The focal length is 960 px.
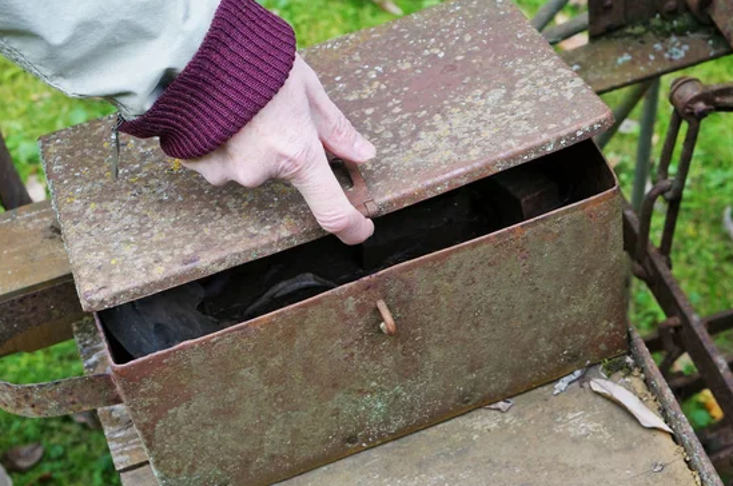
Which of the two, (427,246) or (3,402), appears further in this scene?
(427,246)

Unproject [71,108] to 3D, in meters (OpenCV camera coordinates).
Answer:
(-1.14, -0.52, 3.69)

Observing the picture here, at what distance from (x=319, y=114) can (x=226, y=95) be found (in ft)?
0.60

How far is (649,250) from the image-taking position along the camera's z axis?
205 cm

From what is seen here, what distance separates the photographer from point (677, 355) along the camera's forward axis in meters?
2.09

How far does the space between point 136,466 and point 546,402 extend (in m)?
0.76

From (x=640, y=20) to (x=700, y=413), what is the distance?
1210 mm

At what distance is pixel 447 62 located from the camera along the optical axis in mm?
1714

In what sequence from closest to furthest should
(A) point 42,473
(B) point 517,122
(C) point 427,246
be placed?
1. (B) point 517,122
2. (C) point 427,246
3. (A) point 42,473

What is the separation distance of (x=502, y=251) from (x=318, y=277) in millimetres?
390

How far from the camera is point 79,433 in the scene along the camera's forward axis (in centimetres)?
286

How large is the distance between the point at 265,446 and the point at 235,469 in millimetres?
65

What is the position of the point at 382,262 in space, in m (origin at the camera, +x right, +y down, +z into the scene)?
(0.03, 0.04, 1.82)

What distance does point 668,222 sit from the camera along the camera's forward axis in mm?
1963

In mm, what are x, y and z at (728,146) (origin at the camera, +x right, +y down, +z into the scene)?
(1291, -345, 3416)

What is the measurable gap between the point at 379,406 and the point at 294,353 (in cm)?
23

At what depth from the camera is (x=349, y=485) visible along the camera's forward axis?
1681mm

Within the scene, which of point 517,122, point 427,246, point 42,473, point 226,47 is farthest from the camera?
point 42,473

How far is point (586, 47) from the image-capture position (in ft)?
7.10

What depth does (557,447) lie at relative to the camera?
169cm

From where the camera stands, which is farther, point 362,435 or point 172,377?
point 362,435

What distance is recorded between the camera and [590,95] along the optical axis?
1.57 meters

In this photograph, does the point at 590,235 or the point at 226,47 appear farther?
the point at 590,235
